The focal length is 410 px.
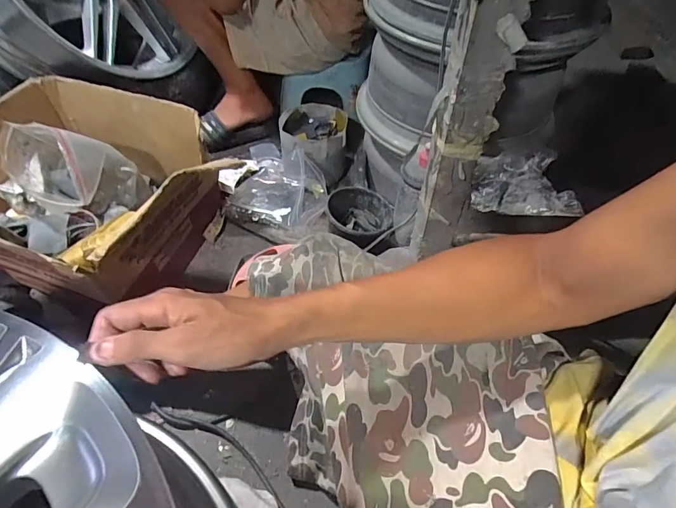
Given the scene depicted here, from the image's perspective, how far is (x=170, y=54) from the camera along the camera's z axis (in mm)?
1059

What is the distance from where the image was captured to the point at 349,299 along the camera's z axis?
1.071 feet

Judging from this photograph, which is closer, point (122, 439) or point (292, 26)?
point (122, 439)

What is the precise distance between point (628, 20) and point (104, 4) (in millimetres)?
1304

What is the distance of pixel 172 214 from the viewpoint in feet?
2.291

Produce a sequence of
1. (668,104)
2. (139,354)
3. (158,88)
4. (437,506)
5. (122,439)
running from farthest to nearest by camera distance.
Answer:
1. (668,104)
2. (158,88)
3. (437,506)
4. (139,354)
5. (122,439)

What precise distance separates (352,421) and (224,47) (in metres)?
0.928

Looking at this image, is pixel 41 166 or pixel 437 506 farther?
pixel 41 166

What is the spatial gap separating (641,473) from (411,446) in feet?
0.553

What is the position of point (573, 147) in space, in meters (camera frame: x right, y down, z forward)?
(0.782, -0.352, 1.376)

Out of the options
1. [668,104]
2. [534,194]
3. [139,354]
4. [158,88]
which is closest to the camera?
[139,354]

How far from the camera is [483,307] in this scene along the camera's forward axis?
335 millimetres

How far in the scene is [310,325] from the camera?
0.321 metres

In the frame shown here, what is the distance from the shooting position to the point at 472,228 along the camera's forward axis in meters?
0.636

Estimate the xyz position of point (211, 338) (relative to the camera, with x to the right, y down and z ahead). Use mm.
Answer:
(-90, 60, 294)

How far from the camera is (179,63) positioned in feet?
3.528

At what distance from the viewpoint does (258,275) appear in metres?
0.541

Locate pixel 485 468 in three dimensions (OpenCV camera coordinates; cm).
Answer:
(12.2, 17.7, 34.2)

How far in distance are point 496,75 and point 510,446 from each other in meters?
0.375

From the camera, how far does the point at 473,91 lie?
1.537 ft

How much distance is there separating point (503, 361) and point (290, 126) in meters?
0.722

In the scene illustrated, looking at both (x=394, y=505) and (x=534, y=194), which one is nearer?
(x=394, y=505)

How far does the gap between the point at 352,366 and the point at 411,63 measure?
51.5 centimetres
